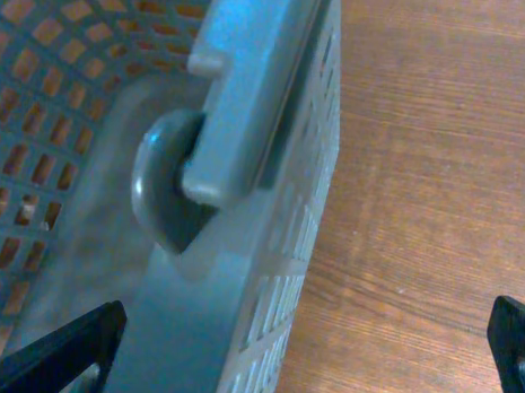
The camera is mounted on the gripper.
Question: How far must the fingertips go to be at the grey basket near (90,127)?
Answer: 13.4 in

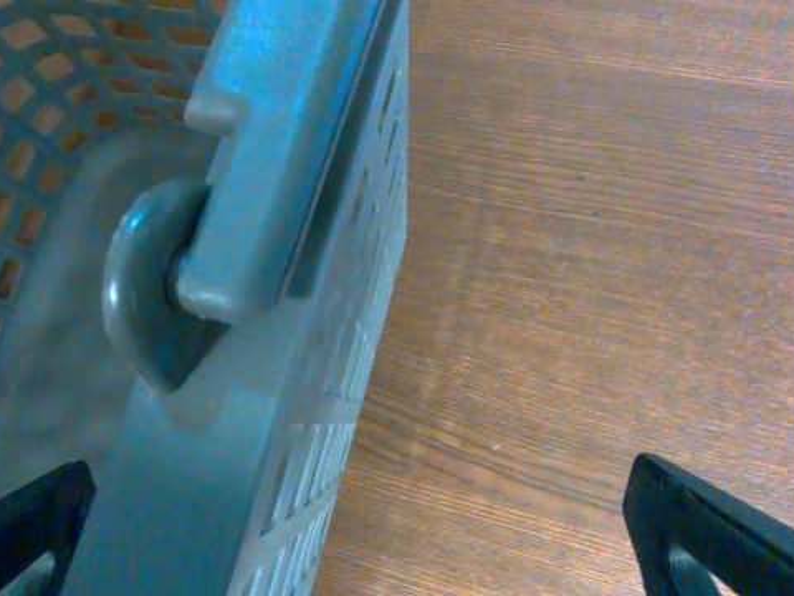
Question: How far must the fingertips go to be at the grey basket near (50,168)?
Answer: 13.6 in

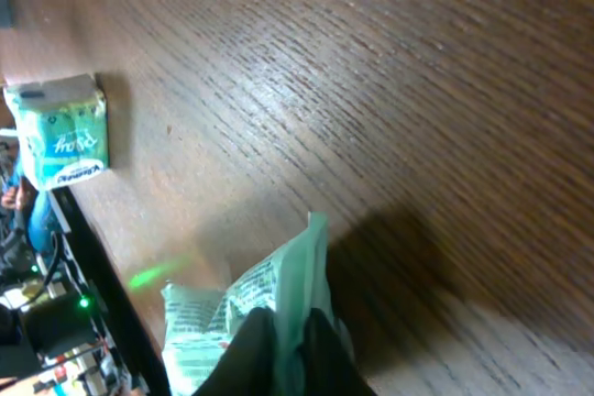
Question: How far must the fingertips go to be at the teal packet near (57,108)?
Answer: 8.1 in

